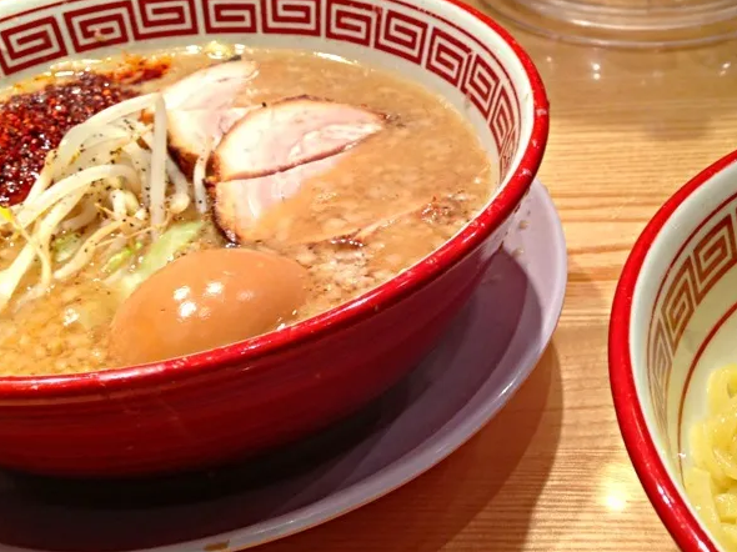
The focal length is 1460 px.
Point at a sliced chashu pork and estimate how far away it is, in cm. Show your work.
Position in the image: (280, 157)
Edges: (214, 206), (355, 106)
Size in the image = √((355 − 214)² + (206 − 106)²) = 173 px
Actual size ≈ 5.2 cm
Distance from the camera = focal length × actual size / size in the image = 1460 × 5.2 / 173 = 43.9 cm
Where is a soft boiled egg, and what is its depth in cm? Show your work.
Position in the image: (205, 305)
Edges: (110, 337), (302, 272)
Size in the image = √((302 − 110)² + (337 − 272)²) = 203 px
Actual size ≈ 5.1 cm
Distance from the camera = focal length × actual size / size in the image = 1460 × 5.1 / 203 = 36.7 cm
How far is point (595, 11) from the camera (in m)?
0.577
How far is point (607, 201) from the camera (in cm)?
47.9
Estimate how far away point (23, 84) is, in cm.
48.0
